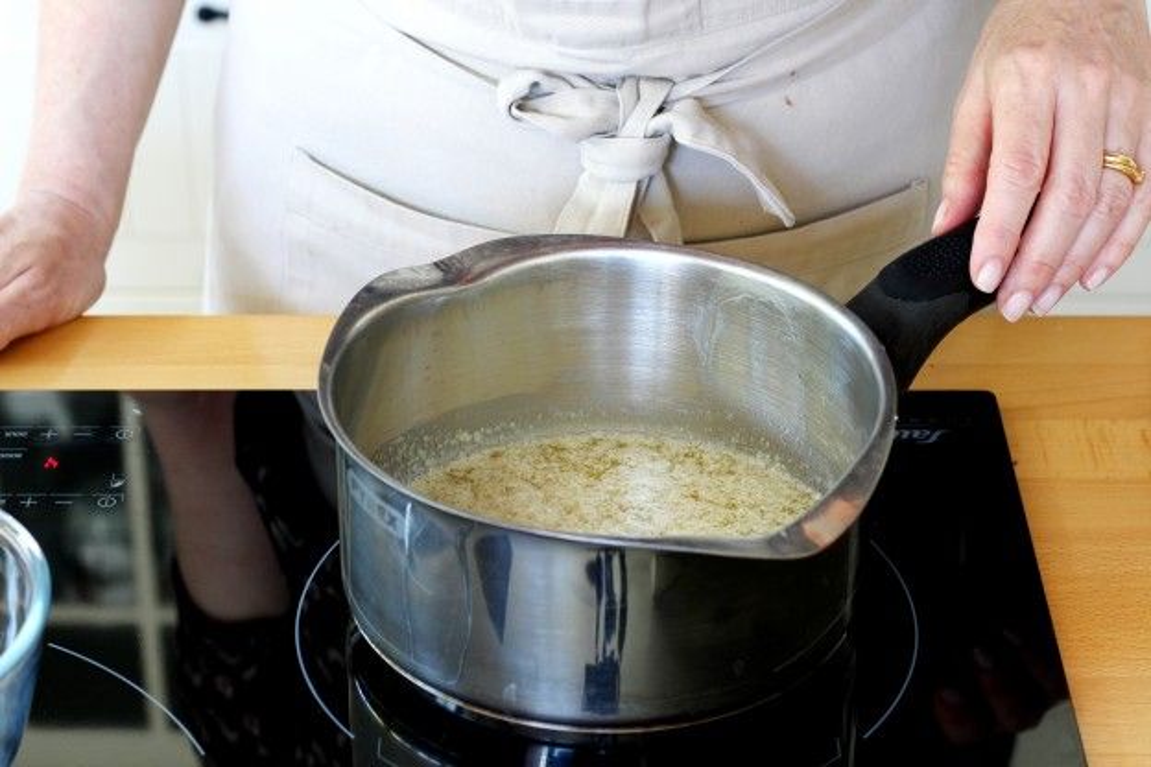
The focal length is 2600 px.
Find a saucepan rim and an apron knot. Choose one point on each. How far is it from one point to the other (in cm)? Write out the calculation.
Saucepan rim: pixel (594, 246), depth: about 96.3 cm
Apron knot: pixel (626, 148), depth: about 109.6 cm
Offset in the image plane: about 5.0 cm
Depth offset = 109.6 - 96.3 = 13.3 cm
Total distance = sqrt(offset in the image plane^2 + depth offset^2) = sqrt(5.0^2 + 13.3^2) = 14.2 cm
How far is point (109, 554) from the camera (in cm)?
97.3
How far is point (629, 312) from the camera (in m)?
0.981
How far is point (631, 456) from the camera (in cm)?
99.7
